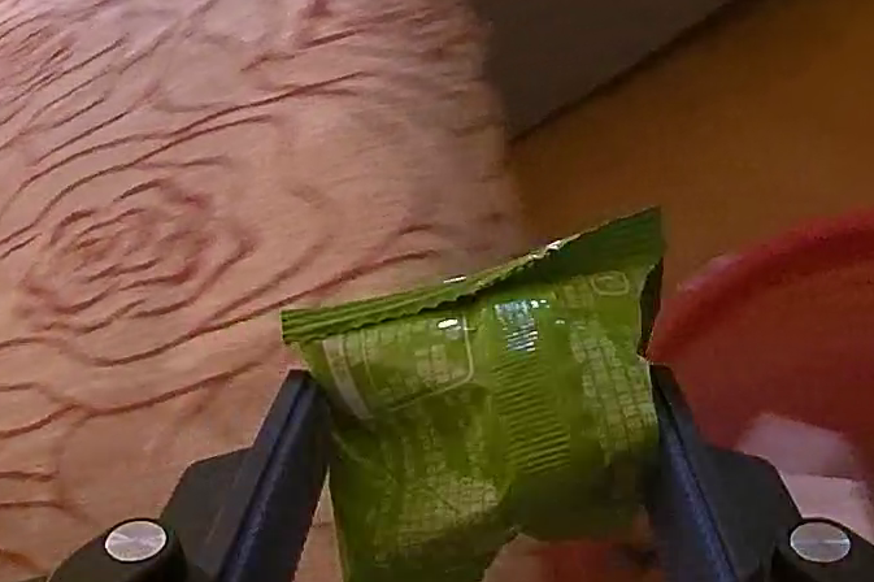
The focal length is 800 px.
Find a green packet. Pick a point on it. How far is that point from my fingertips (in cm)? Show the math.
Where the fingertips would meet: at (485, 418), depth ≈ 12.9 cm
Green packet: at (498, 395), depth ≈ 10.6 cm
Ahead = object depth - fingertip depth = 10.6 - 12.9 = -2.3 cm
Right of the fingertips ≈ 0.1 cm
Down from the fingertips ≈ -1.0 cm
Distance = sqrt(ahead^2 + right^2 + down^2) = sqrt((-2.3)^2 + 0.1^2 + (-1.0)^2) = 2.5 cm
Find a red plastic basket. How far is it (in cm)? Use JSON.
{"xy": [851, 325], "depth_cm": 25.1}
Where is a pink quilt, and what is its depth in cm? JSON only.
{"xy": [130, 125], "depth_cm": 26.5}
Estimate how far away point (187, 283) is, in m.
0.214
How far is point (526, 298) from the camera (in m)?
0.113
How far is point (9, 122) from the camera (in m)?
0.287
